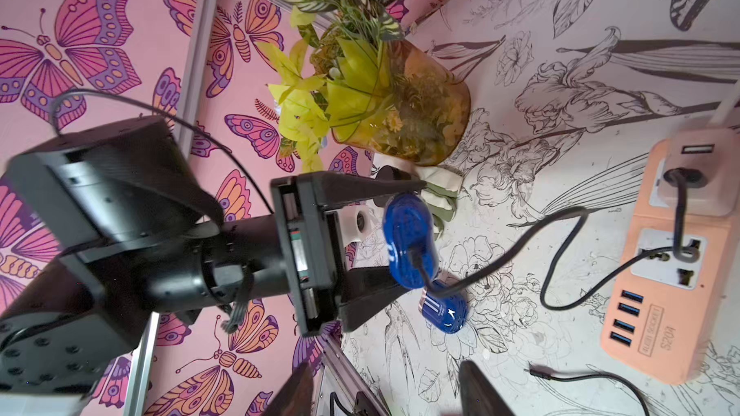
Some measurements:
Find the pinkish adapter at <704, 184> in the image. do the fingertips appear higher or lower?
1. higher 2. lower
2

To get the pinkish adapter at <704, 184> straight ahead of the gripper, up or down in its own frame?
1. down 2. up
2

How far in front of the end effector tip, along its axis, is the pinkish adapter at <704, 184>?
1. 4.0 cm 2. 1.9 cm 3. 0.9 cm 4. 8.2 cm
4

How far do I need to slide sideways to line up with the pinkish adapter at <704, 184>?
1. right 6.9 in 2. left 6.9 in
1

